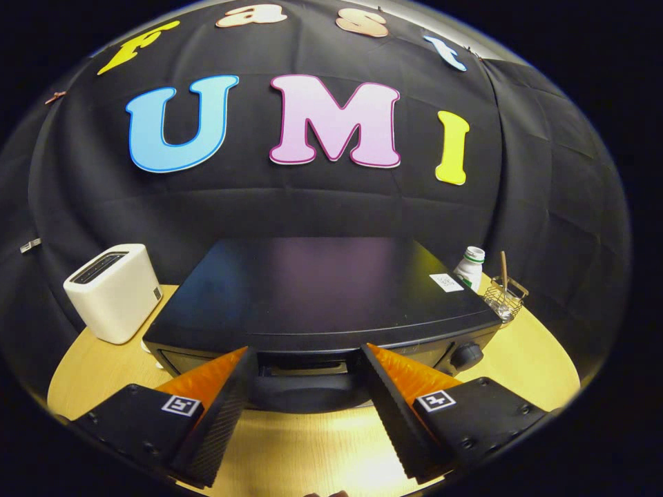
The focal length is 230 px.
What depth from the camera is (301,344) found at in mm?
148

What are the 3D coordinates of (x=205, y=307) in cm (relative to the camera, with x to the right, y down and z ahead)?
(-11.3, 6.1, 17.5)

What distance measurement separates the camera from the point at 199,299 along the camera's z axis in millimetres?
184

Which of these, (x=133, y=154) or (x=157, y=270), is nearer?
(x=133, y=154)

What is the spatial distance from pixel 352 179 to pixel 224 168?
34.0 cm

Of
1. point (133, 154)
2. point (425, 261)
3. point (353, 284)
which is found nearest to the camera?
point (353, 284)

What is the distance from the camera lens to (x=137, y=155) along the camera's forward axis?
0.390 m

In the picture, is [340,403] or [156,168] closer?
[340,403]

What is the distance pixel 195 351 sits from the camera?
129 mm

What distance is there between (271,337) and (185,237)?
54.2 centimetres

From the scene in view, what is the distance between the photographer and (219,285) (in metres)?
0.210

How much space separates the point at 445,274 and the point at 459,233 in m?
0.632

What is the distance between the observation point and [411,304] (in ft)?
0.660

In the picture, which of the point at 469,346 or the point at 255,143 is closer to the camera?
the point at 469,346

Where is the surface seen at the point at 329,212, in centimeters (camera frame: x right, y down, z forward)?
(-0.5, -11.2, 61.3)

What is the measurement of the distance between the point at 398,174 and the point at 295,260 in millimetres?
496

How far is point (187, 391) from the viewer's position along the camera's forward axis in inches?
2.64

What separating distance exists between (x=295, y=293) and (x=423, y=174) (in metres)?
0.623

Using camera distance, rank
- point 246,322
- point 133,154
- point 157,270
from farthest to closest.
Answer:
point 157,270 → point 133,154 → point 246,322

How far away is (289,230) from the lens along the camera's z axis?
0.606 m

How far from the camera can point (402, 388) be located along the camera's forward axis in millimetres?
83

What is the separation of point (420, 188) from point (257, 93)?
567 mm

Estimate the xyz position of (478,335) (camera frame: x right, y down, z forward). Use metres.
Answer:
(0.149, 0.095, 0.173)
